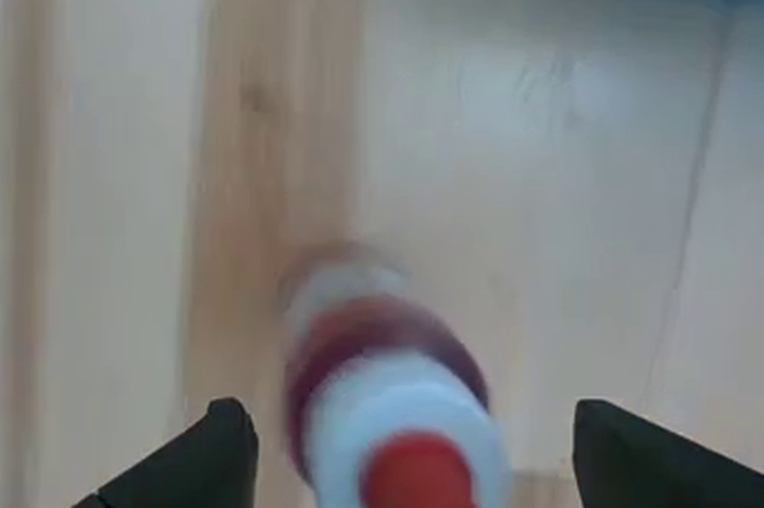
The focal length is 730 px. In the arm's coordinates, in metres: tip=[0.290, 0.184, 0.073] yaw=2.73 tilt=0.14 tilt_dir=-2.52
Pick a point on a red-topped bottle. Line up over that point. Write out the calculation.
Red-topped bottle: at (390, 422)
Where the gripper would land: (416, 424)
Offset right in the picture ≈ -0.006 m
Offset up in the picture ≈ 0.005 m
Picture right, in the arm's axes = (cos(yaw), sin(yaw)) = (cos(2.73), sin(2.73)) = (-0.916, 0.400)
Picture up, in the arm's axes = (-sin(yaw), cos(yaw)) = (-0.400, -0.916)
Move = offset right × picture right + offset up × picture up = -0.006 × (-0.916, 0.400) + 0.005 × (-0.400, -0.916) = (0.003, -0.007) m
Target = tip + move = (0.290, 0.184) + (0.003, -0.007) = (0.293, 0.177) m
Distance to move = √(0.003² + (-0.007)²) = 0.008 m
Lined up already (within 0.02 m)? 0.008 < 0.02, so yes
